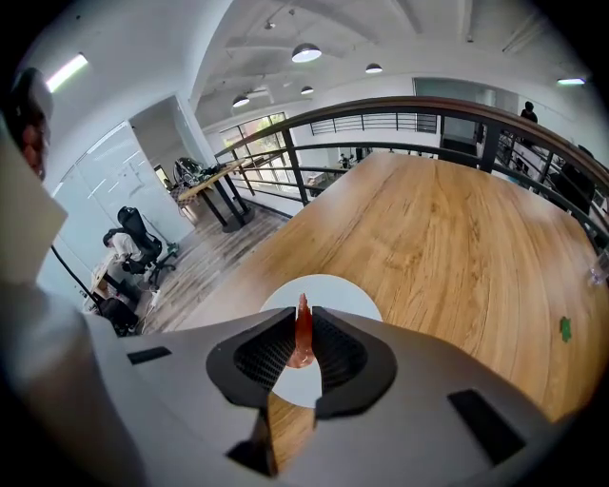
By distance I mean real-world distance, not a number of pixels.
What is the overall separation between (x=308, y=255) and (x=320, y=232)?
57 mm

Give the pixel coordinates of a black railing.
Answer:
(400, 109)

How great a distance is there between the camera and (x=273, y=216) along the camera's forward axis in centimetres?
180.4

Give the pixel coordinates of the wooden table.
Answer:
[457,239]

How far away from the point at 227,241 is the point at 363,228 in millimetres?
1811

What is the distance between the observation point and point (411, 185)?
1.004ft

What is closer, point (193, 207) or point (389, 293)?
point (389, 293)

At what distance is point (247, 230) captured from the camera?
68.45 inches

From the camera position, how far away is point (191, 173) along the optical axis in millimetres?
1322

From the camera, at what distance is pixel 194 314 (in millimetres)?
212

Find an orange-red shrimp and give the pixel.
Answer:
(303,334)

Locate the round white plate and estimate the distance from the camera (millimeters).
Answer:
(347, 300), 165 millimeters

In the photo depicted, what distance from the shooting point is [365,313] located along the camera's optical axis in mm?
146

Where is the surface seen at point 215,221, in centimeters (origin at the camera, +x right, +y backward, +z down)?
(-155.6, -227.0, -33.4)

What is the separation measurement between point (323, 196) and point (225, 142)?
6.343m

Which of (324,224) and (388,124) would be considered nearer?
(324,224)

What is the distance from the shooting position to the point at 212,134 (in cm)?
378.8

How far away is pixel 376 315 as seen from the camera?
0.455ft

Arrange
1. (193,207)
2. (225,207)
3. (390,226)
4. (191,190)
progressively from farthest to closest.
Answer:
(193,207), (225,207), (191,190), (390,226)

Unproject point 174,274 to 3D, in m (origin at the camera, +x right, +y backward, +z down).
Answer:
(-1.779, -1.544, 0.470)

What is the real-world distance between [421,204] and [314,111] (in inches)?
33.97
